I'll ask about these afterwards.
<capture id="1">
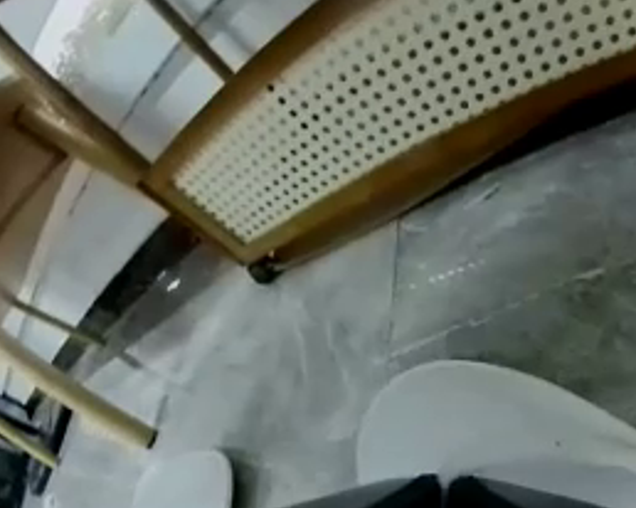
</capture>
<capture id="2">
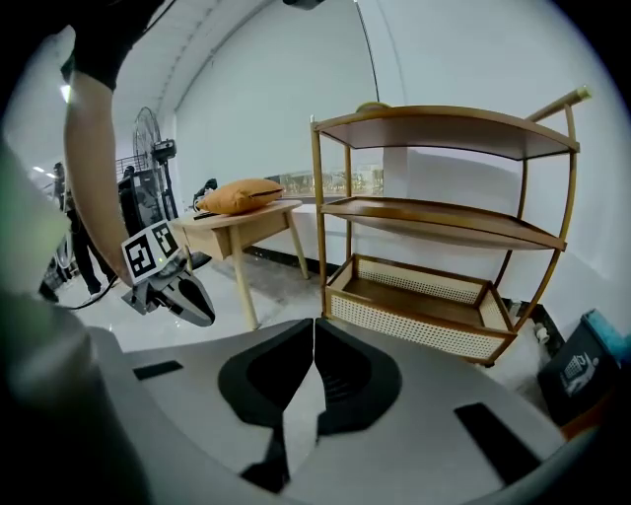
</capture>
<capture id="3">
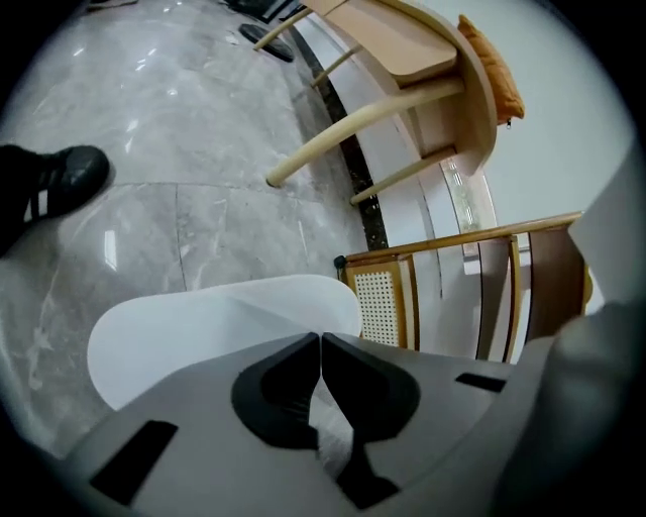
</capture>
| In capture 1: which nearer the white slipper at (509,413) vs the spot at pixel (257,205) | the white slipper at (509,413) |
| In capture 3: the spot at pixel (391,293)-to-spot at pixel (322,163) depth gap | 0.16m |
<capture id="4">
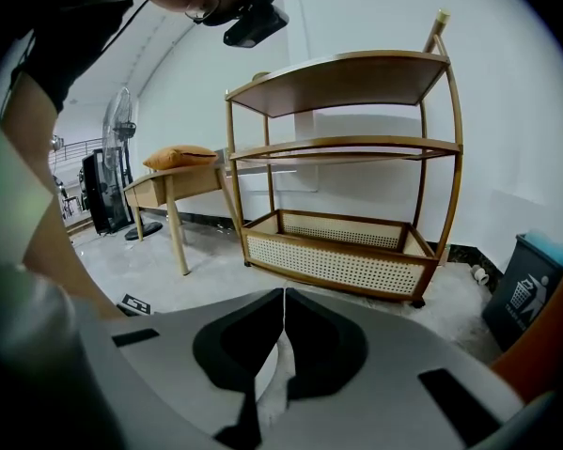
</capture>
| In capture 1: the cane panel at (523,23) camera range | 0.20m |
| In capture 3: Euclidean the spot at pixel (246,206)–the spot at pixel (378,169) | 0.59m |
